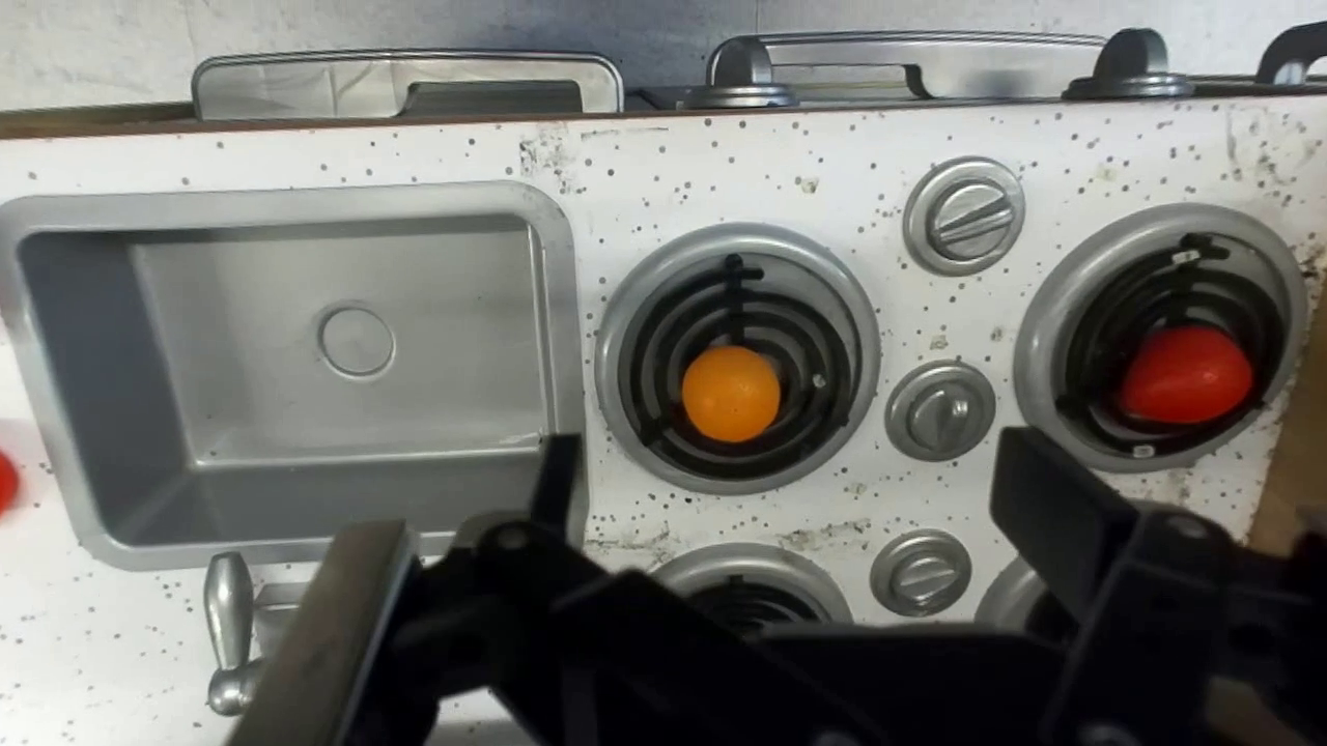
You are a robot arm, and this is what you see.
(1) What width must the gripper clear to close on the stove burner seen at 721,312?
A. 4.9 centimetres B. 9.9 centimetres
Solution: B.
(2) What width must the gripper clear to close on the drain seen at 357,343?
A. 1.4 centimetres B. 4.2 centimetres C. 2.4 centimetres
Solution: B.
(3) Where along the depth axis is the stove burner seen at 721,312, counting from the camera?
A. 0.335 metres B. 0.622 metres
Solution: A.
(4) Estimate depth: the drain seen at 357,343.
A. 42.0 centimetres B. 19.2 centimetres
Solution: A.
